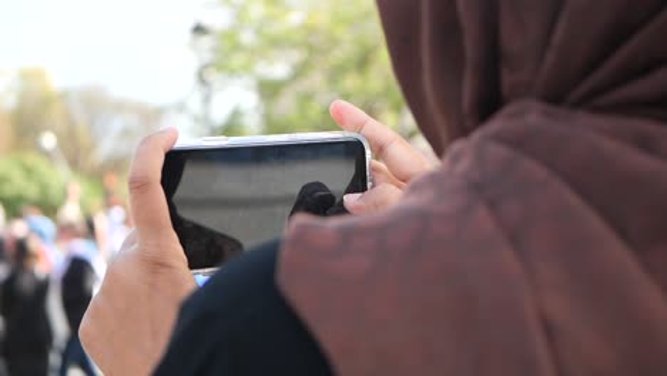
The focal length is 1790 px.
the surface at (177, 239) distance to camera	1.234 meters.
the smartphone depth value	1.289 meters.
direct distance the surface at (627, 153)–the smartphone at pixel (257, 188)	0.420 meters.
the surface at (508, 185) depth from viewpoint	0.922 meters.
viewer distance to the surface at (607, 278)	0.909 meters.
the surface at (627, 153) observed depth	0.924 meters.
